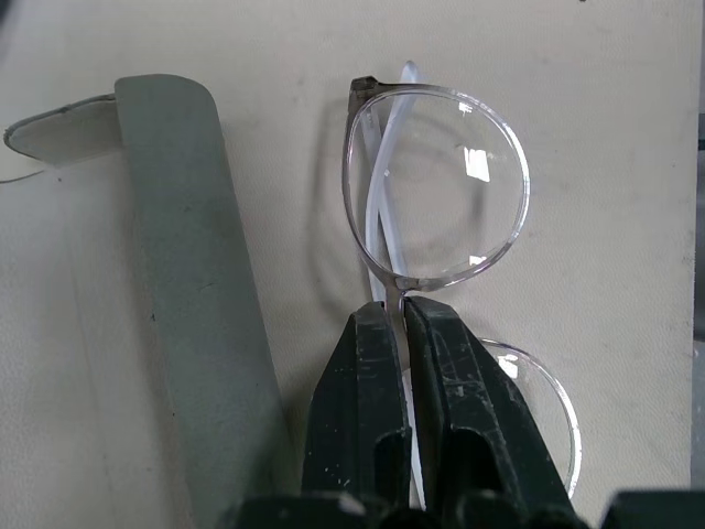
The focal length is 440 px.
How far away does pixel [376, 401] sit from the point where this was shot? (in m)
0.065 m
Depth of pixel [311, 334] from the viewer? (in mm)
126 mm
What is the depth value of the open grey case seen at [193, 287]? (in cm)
10.2 cm
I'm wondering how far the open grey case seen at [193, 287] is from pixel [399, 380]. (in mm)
57 mm
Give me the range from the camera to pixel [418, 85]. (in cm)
12.0 cm
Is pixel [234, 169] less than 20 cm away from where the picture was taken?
yes
